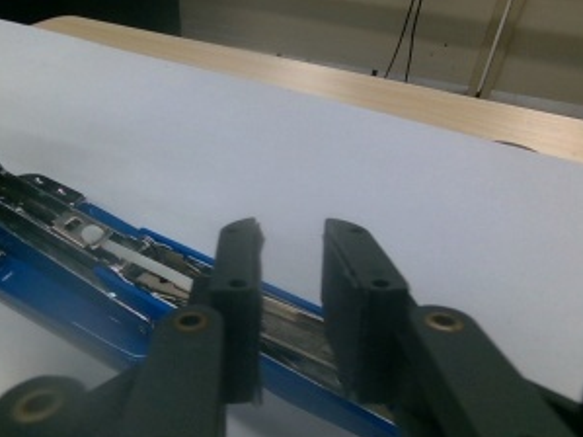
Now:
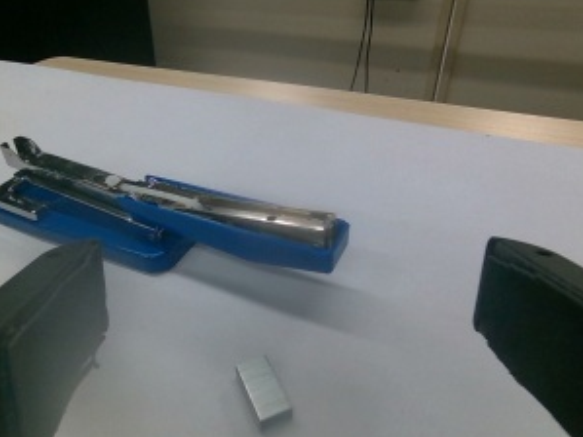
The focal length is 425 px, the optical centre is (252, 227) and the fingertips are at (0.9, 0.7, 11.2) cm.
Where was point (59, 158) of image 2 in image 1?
[25, 185]
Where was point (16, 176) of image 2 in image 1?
out of view
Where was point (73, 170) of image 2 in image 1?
[41, 207]
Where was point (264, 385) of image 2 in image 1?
out of view
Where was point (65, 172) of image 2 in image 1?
[29, 211]
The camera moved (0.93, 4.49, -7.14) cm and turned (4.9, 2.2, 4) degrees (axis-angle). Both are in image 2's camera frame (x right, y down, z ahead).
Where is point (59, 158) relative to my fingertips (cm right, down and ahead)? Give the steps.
Same point in image 1: (25, 185)
Lens distortion: small
With the camera's turn undone = (25, 185) rotated by (-4.9, -2.2, -4) degrees = (3, 238)
Shift in y = 238 - 158 = 80 px
Pixels from centre = 238 - 227 = 11 px
Depth = (focal length · move down - pixels from centre · move ahead) / shift = (425 · 4.49 - 11 · (-7.14)) / 80 = (1908.25 - (-78.54)) / 80 = 1986.79 / 80 = 24.8 cm
Right of the camera = (x - centre x) · depth / focal length = (59 - 252) · 24.8 / 425 = -11.3 cm
Down from the camera = (y - centre y) · depth / focal length = (158 - 227) · 24.8 / 425 = -4.0 cm
From the fingertips = (right, down, depth) - fingertips = (-11.3, -4.0, 24.8) - (0.9, 0.7, 11.2) = (-12.2, -4.7, 13.6) cm
Would the fingertips close on that exact spot? no
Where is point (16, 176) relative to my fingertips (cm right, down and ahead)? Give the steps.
Same point in image 1: out of view, so can't triangulate
Depth ≈ 25.2 cm
Right of the camera = (x - centre x) · depth / focal length = (16 - 252) · 25.2 / 425 = -14.0 cm
Down from the camera = (y - centre y) · depth / focal length = (176 - 227) · 25.2 / 425 = -3.0 cm
From the fingertips = (right, down, depth) - fingertips = (-14.0, -3.0, 25.2) - (0.9, 0.7, 11.2) = (-14.9, -3.7, 14.0) cm
Would the fingertips close on that exact spot? no
